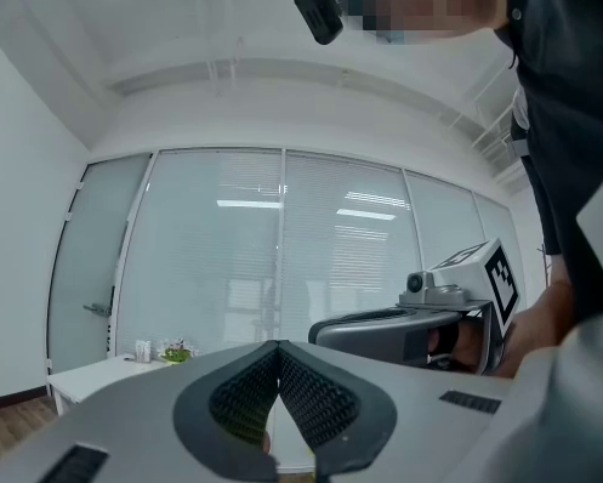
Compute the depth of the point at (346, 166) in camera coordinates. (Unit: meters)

1.504 meters.

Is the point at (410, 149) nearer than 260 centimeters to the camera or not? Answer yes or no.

Yes.

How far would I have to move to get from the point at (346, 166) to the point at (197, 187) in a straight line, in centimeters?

121.2 centimeters.

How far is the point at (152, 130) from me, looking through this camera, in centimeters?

130.2 centimeters.

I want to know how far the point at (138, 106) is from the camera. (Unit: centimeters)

139.0 centimeters.

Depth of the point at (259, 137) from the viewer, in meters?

1.452 meters.

